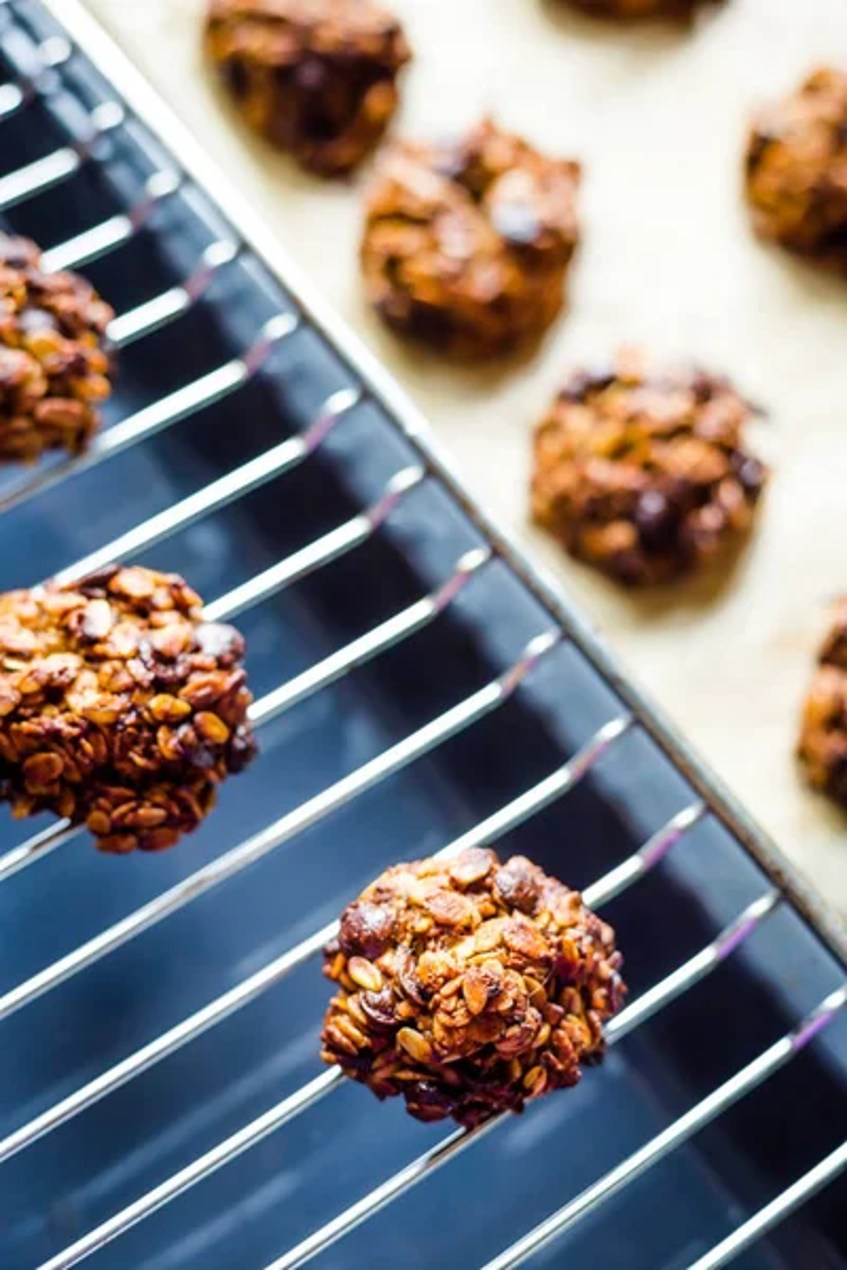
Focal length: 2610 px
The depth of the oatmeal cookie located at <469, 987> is 0.498 m.
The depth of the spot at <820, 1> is 0.716 m.
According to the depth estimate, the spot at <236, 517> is 0.641 m from the camera.
